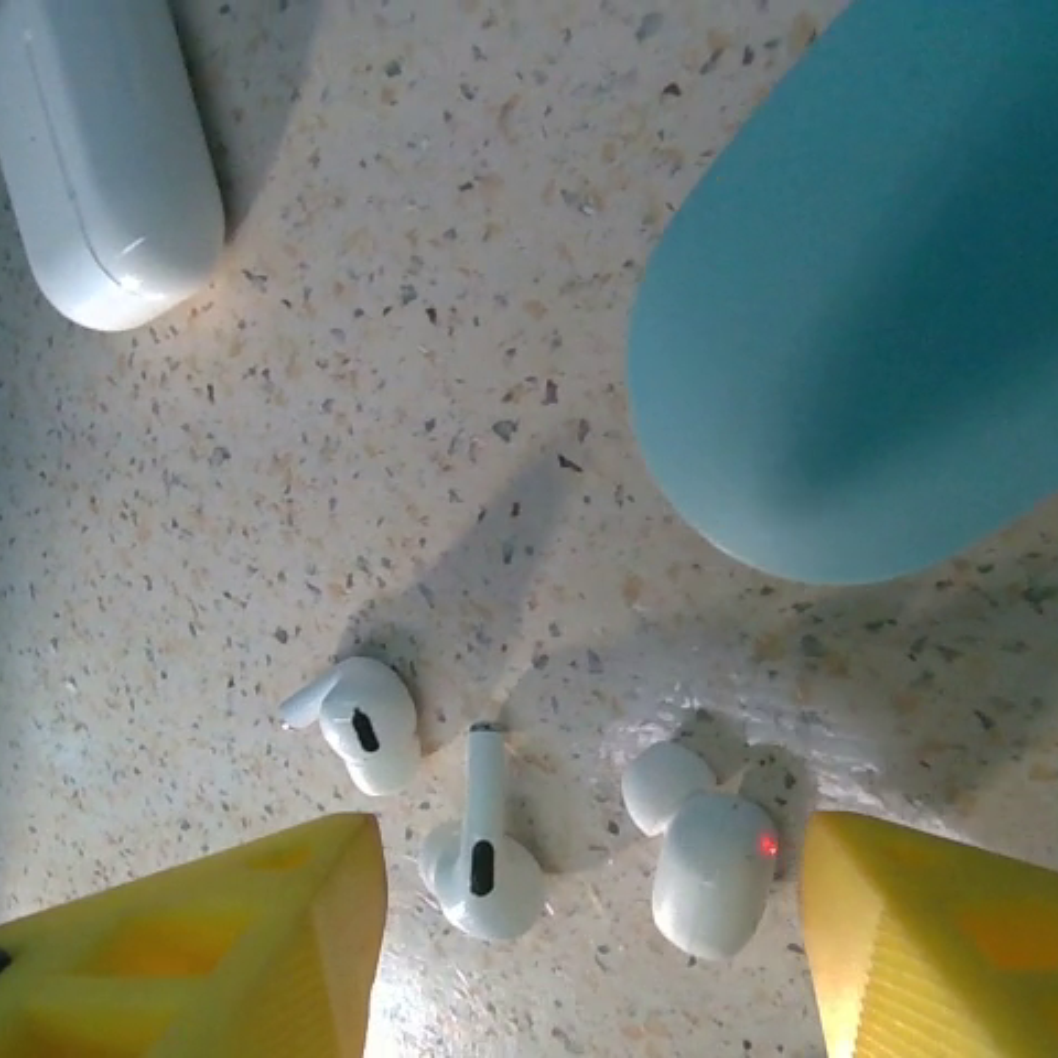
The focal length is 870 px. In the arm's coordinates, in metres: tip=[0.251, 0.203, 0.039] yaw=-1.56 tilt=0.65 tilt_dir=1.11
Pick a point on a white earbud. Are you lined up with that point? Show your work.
White earbud: at (362, 704)
Spot straight below the gripper: (681, 785)
Gap right in the image ≈ -0.054 m
Gap up in the image ≈ 0.001 m
Image right, in the arm's axes = (cos(yaw), sin(yaw)) = (cos(-1.56), sin(-1.56)) = (0.011, -1.000)
Image up, in the arm's axes = (-sin(yaw), cos(yaw)) = (1.000, 0.011)
Move = gap right × image right + gap up × image up = -0.054 × (0.011, -1.000) + 0.001 × (1.000, 0.011) = (0.000, 0.054) m
Goal = tip + move = (0.251, 0.203) + (0.000, 0.054) = (0.251, 0.257) m
Length of the move = √(0.000² + 0.054²) = 0.054 m
Lined up (within 0.02 m)? 0.054 ≥ 0.02, so no
